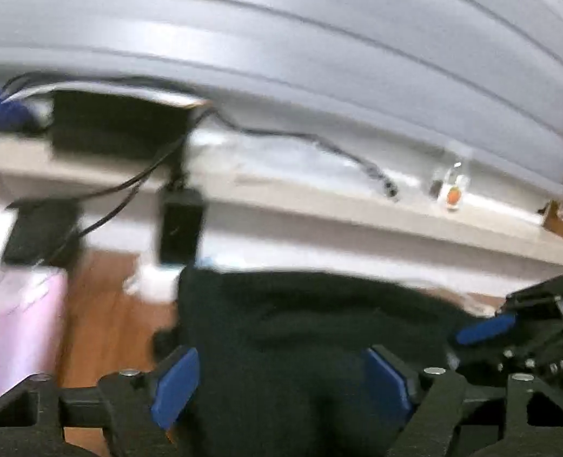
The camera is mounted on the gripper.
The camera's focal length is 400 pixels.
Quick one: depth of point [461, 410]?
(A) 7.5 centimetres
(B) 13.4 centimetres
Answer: A
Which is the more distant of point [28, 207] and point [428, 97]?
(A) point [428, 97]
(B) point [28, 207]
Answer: A
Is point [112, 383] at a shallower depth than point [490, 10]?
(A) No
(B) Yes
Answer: B
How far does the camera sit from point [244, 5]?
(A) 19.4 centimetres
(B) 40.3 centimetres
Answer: B
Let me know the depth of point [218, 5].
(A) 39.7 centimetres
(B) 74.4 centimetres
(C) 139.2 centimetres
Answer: A
